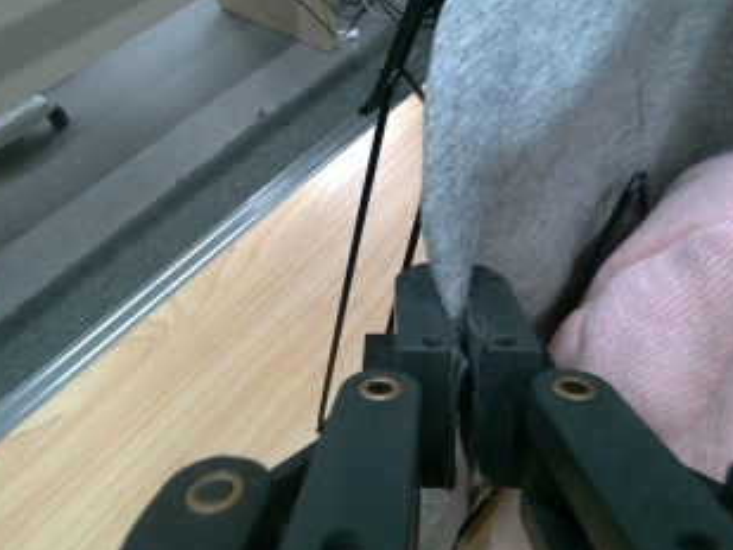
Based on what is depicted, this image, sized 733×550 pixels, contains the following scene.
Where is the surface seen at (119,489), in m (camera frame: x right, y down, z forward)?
(-0.139, 0.121, 0.296)

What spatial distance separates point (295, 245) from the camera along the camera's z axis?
1.242ft

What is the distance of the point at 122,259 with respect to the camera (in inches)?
47.92

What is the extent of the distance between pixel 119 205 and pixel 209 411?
3.839 feet

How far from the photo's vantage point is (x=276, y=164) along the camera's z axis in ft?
4.322

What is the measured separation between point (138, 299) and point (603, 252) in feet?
3.746

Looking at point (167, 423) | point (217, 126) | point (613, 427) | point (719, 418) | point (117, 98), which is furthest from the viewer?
point (117, 98)

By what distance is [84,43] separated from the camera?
110.9 cm

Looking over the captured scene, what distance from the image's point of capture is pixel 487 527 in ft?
0.817

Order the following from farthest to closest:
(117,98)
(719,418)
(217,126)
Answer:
(117,98) > (217,126) > (719,418)

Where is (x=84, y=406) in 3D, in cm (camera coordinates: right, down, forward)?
(-17.7, 8.3, 33.1)

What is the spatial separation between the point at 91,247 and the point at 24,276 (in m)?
0.160

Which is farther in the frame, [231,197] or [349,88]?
[349,88]

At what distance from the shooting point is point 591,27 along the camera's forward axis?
3.38 inches

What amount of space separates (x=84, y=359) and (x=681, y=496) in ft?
3.933

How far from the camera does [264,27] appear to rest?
1711 millimetres

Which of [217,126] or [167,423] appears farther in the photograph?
[217,126]

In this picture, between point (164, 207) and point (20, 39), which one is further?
point (164, 207)

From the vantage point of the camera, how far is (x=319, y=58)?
61.61 inches

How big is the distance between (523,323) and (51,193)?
158.7cm

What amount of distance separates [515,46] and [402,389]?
0.057 m

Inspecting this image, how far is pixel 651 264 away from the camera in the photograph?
12.7cm

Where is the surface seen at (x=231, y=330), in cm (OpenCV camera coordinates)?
(-8.9, 3.7, 34.5)
